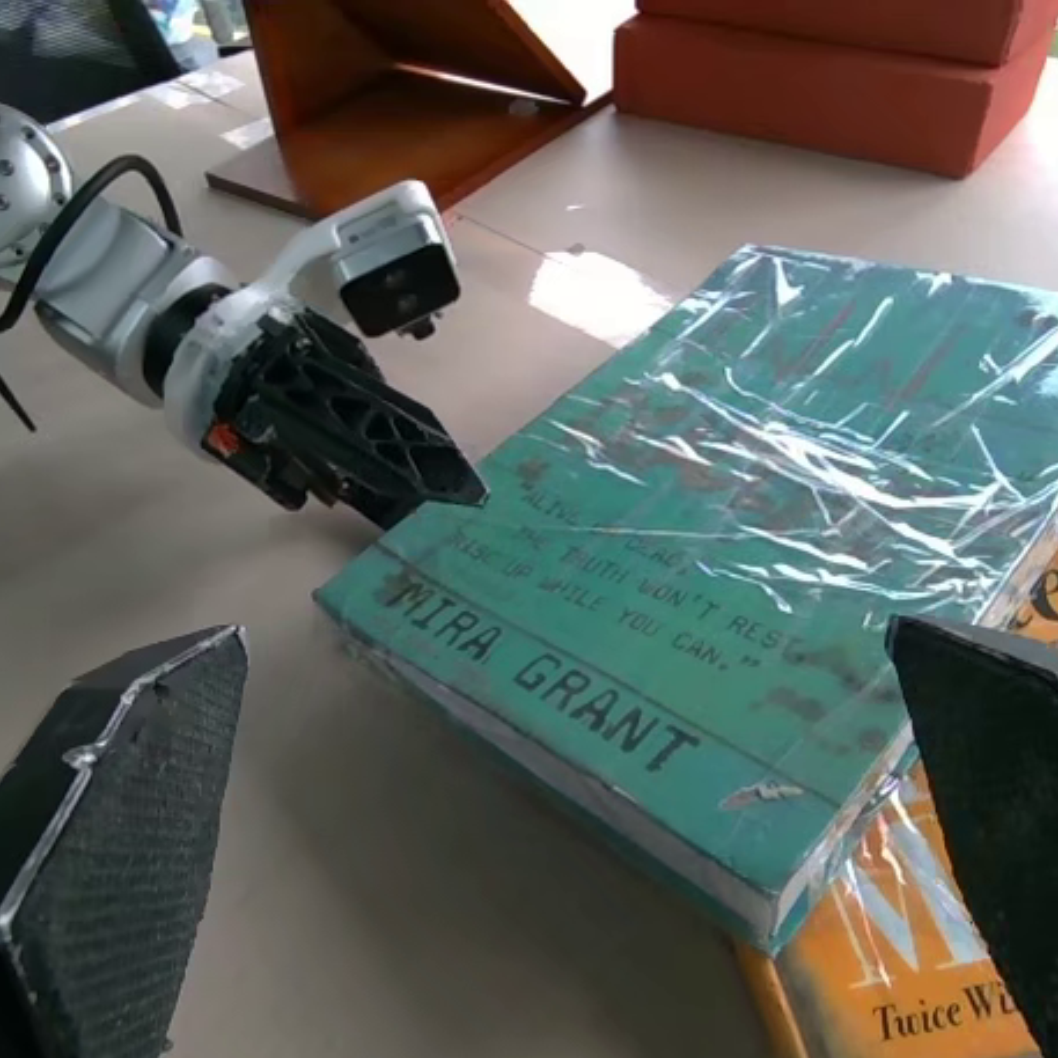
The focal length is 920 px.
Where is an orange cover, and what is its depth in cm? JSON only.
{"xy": [920, 112], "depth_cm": 46.6}
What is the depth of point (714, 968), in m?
0.23
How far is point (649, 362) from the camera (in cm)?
32.0
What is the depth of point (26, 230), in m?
0.32
